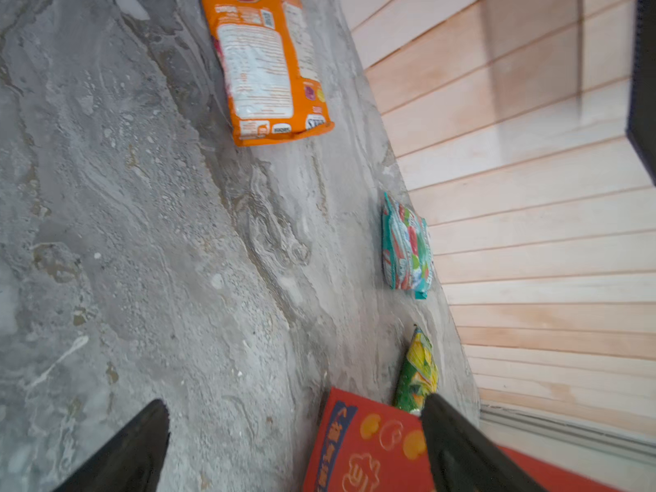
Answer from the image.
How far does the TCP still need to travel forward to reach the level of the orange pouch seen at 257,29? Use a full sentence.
Along the gripper's pointing direction, the orange pouch seen at 257,29 lies ahead of the fingertips by 20.9 cm.
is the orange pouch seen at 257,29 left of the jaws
yep
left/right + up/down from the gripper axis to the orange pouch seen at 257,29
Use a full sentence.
The alignment correction needed for the orange pouch seen at 257,29 in the tool frame is 2.6 cm to the left and 13.9 cm up.
